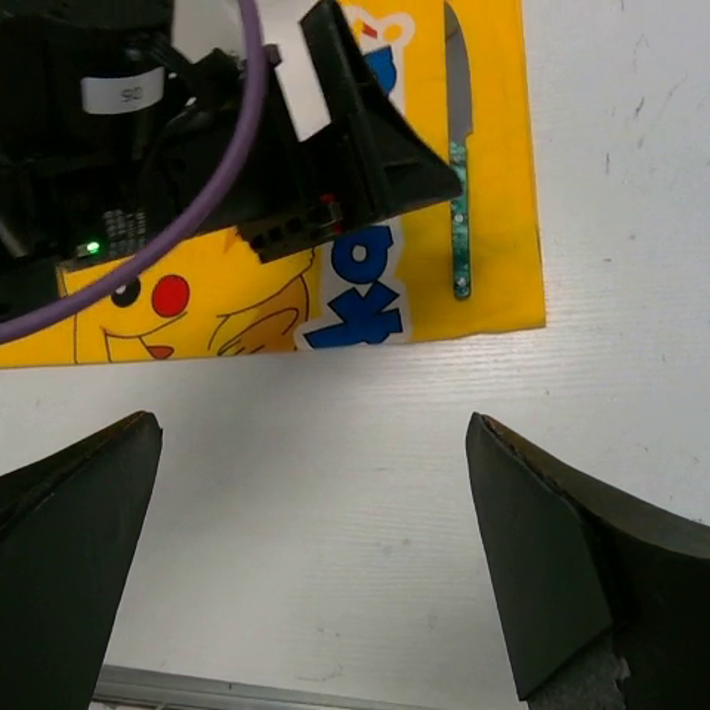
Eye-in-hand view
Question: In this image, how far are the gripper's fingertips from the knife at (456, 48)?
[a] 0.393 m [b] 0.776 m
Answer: a

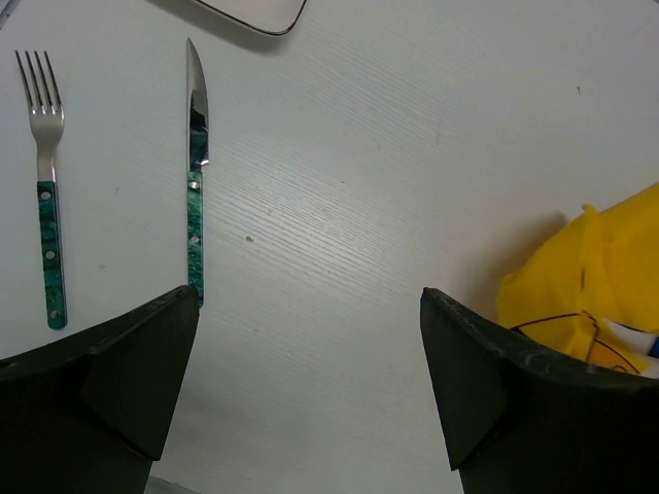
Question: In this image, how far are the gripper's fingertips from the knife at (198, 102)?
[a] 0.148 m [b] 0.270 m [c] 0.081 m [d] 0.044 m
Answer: b

